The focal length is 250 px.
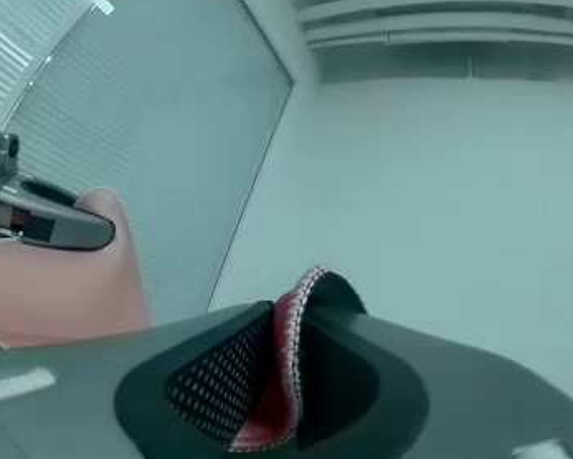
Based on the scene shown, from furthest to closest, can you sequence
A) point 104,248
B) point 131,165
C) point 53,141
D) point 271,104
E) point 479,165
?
1. point 271,104
2. point 479,165
3. point 131,165
4. point 53,141
5. point 104,248

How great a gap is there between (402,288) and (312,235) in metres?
0.539

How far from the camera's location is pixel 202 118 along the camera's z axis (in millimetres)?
980

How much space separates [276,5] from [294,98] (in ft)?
1.986

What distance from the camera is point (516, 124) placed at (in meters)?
1.017

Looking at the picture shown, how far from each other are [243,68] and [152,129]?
0.602 m

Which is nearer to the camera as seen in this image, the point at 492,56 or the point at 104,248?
the point at 104,248

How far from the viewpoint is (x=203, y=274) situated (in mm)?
1196

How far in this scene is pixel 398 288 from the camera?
112.1cm

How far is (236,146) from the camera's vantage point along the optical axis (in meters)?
1.198

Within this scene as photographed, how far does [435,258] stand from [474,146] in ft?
2.150

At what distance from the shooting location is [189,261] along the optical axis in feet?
3.619

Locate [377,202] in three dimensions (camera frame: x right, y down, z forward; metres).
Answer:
(0.485, -0.137, 1.290)

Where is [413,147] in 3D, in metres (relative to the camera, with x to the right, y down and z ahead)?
(0.724, -0.443, 1.275)

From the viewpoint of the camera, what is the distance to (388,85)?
4.817 ft

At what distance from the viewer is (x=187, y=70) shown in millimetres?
849

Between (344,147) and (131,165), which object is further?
(344,147)

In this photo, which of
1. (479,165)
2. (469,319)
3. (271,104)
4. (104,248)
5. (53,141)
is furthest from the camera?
(271,104)

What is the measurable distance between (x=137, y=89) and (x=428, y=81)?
1.671m

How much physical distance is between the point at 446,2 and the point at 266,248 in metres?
1.758

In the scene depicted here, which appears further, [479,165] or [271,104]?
[271,104]

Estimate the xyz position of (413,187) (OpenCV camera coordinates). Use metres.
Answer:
(0.668, -0.205, 1.220)

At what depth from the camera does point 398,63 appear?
1.477m
